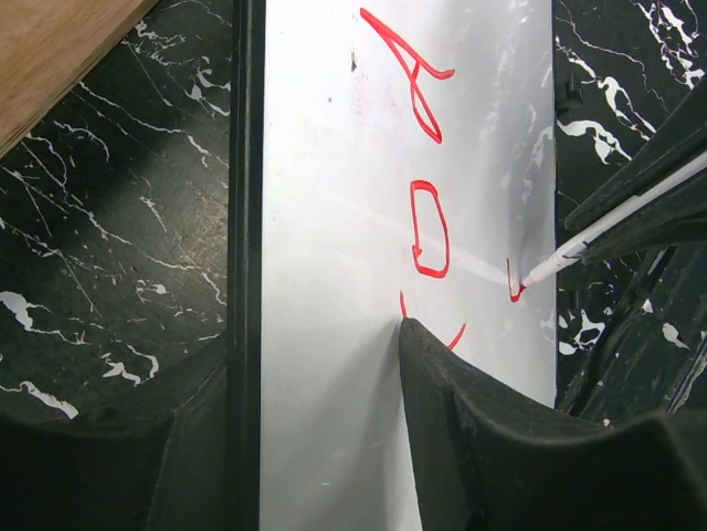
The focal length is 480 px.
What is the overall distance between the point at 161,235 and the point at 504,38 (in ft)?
0.74

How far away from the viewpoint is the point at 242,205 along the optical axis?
0.323 ft

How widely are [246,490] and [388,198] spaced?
0.286 ft

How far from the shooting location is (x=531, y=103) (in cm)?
27.4

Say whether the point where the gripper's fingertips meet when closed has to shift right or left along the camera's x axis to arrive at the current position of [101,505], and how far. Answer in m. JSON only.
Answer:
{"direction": "left", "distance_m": 0.020}

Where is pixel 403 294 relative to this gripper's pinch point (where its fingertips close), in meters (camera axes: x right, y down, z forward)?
(0.023, -0.010, 0.001)

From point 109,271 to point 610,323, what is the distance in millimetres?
362

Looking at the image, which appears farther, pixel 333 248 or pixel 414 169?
pixel 414 169

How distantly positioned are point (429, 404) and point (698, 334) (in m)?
0.39

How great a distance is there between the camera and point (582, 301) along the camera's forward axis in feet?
1.20

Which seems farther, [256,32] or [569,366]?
[569,366]

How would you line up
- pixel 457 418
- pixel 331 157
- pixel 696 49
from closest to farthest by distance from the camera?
pixel 457 418
pixel 331 157
pixel 696 49

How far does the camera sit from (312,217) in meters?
0.12

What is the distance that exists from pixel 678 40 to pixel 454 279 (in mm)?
368

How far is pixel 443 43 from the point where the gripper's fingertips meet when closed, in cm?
11.3

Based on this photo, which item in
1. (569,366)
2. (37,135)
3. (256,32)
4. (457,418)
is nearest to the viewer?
(457,418)

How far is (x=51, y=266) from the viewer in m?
0.28

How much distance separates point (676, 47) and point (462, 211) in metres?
0.34

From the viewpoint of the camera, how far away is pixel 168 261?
0.988 feet

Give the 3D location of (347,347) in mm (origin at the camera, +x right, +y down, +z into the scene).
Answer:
(-2, 22, 125)

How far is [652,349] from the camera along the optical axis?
38.0 centimetres

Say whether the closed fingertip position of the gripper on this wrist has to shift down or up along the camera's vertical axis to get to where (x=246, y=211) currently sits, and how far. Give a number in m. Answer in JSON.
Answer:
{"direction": "up", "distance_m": 0.030}

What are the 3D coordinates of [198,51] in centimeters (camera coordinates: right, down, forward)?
(-10.2, -14.1, 31.1)

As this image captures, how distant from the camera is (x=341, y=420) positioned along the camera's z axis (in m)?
0.12

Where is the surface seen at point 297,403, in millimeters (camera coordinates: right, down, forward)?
(-13, 31, 108)

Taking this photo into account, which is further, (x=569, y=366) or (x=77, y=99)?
(x=569, y=366)

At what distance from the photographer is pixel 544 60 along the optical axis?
0.975ft
